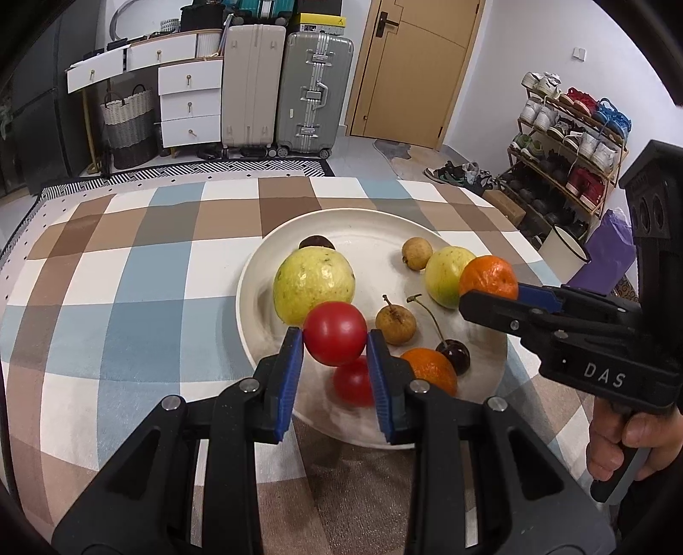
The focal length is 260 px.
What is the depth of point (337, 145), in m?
1.66
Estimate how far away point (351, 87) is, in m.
1.57
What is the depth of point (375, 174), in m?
1.43
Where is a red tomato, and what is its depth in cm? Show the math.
Position in the image: (335, 328)
Endpoints: (302, 333), (367, 333)
Apparent size = 367 - 302 = 65 px
Physical size ≈ 2.9 cm
Distance from the camera = focal length * physical size / apparent size = 260 * 2.9 / 65 = 11.6 cm
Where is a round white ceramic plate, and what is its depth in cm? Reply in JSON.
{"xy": [371, 238], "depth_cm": 24.0}
